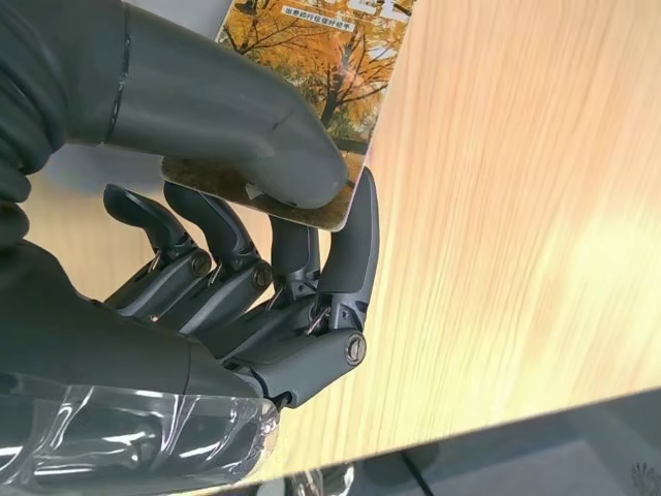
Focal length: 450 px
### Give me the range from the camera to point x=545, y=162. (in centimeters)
26 centimeters

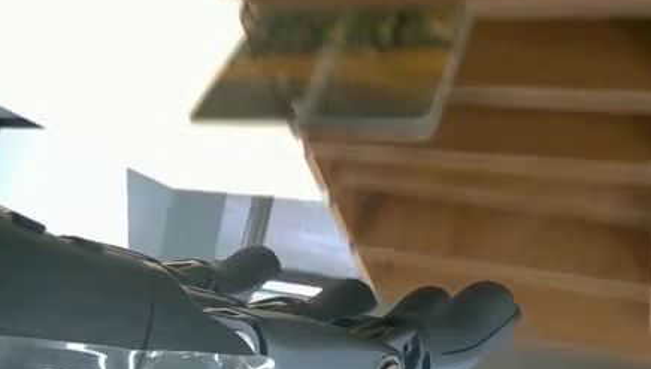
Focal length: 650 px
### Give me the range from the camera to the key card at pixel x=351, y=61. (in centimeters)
13 centimeters

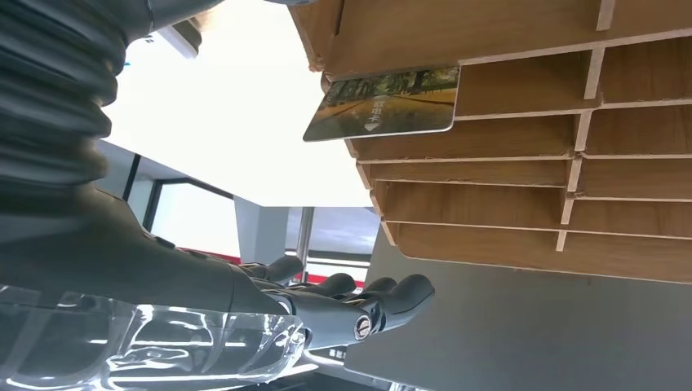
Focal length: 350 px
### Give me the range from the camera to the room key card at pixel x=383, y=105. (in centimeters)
12 centimeters

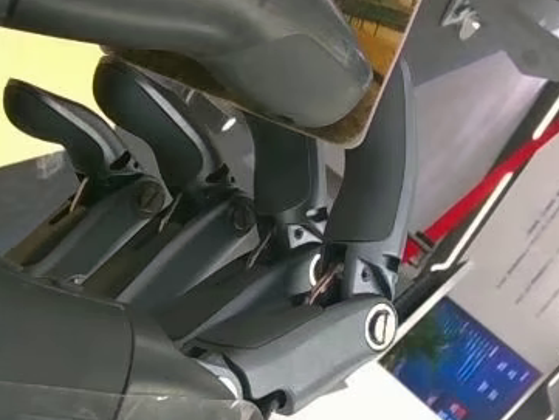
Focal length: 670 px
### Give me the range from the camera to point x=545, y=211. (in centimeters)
625 centimeters

